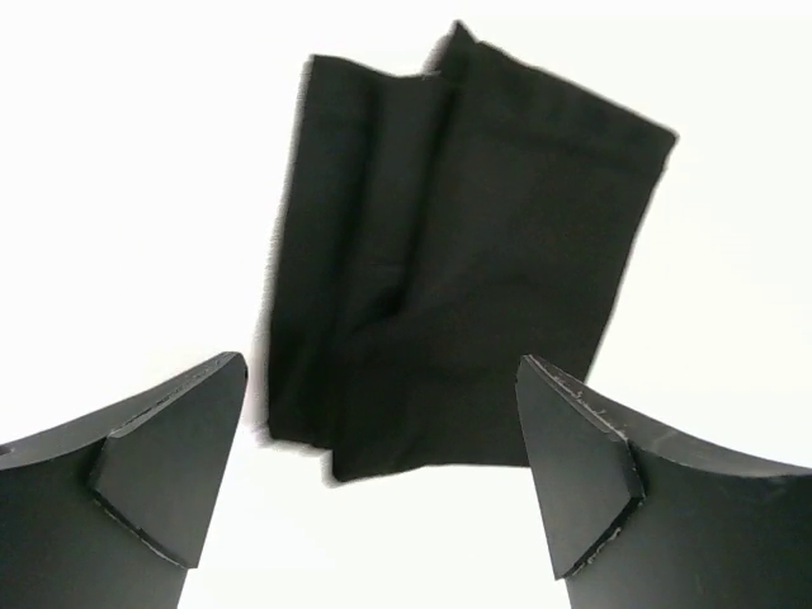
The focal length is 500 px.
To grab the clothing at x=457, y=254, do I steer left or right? Right, judging by the image.
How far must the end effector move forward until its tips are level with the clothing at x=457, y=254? Around 8.3 centimeters forward.
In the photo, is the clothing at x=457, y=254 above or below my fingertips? In the photo, the clothing at x=457, y=254 is above the fingertips.
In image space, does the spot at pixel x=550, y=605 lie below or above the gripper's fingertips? In the image, the spot at pixel x=550, y=605 is below the gripper's fingertips.
